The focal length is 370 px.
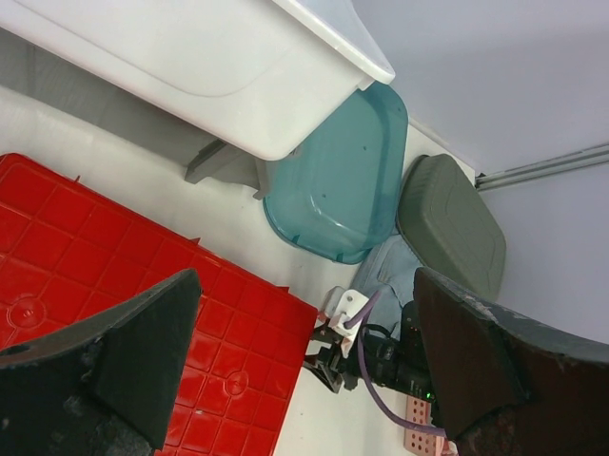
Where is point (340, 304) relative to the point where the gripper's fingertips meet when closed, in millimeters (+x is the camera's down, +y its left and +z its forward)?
(67, -35, 263)

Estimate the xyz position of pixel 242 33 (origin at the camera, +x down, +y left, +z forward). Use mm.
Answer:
(-139, 49, 265)

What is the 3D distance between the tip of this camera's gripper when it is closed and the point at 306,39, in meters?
0.202

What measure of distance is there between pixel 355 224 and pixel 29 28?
1.504ft

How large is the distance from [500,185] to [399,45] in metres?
0.540

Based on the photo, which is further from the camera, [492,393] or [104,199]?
[104,199]

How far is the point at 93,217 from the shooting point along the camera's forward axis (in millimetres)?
382

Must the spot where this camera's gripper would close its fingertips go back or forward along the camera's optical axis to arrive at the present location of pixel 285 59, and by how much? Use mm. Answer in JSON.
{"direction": "forward", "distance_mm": 137}

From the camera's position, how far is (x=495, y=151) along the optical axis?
91.3cm

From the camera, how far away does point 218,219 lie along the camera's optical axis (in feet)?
1.775

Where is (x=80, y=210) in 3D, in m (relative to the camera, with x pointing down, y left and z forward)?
(-0.017, 0.235, 0.376)

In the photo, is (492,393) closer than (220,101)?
Yes

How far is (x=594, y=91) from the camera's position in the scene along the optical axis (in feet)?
2.226

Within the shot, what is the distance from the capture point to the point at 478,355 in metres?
0.093

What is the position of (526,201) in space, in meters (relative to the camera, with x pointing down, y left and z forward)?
(-0.065, -0.551, 0.939)

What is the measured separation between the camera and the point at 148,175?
0.491m

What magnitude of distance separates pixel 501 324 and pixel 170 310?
9.4 cm

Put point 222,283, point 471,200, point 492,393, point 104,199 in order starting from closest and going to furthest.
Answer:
point 492,393 < point 104,199 < point 222,283 < point 471,200

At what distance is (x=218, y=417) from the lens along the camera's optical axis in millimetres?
427

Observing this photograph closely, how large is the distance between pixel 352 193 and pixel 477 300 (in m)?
0.509

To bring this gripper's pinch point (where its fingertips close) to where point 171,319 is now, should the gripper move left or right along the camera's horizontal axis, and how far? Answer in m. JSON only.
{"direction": "left", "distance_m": 0.042}

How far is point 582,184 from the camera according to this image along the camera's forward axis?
84.6 cm

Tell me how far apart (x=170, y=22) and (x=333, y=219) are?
0.371 meters

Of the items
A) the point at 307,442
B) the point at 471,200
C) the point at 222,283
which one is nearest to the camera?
the point at 222,283

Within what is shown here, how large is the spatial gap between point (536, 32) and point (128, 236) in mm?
668

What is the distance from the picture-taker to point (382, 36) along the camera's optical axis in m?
0.641
